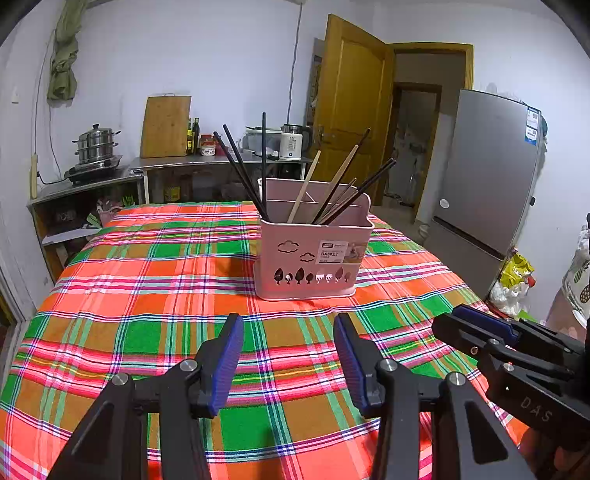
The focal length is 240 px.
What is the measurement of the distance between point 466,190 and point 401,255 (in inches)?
34.86

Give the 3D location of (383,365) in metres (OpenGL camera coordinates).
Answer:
(0.032, -0.044, -0.073)

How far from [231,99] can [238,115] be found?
0.476 feet

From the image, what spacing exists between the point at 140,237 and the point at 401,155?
3968 mm

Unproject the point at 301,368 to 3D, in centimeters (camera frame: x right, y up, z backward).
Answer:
(0.7, -13.0, -22.0)

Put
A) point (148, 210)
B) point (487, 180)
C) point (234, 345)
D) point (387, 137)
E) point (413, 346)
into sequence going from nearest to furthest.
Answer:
point (234, 345) < point (413, 346) < point (148, 210) < point (487, 180) < point (387, 137)

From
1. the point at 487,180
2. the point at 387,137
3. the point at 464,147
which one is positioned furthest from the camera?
the point at 387,137

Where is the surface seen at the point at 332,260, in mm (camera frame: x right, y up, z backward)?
(49, -26, -307)

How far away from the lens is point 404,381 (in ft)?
0.210

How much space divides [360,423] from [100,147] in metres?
1.525

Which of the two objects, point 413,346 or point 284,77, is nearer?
point 413,346

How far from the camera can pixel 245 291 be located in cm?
31.7

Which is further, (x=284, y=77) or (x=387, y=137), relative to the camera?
(x=387, y=137)

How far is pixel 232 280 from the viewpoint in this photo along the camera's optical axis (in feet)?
1.087

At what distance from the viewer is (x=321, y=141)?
65.02 inches

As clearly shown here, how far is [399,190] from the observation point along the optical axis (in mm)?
3704

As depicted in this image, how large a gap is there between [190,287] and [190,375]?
0.848 ft

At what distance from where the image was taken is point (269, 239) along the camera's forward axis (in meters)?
0.277

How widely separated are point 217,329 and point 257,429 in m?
0.125

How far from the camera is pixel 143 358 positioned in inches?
7.46

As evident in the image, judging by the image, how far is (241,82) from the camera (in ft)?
4.842

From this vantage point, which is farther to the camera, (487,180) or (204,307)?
(487,180)

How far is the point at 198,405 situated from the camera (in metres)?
0.057
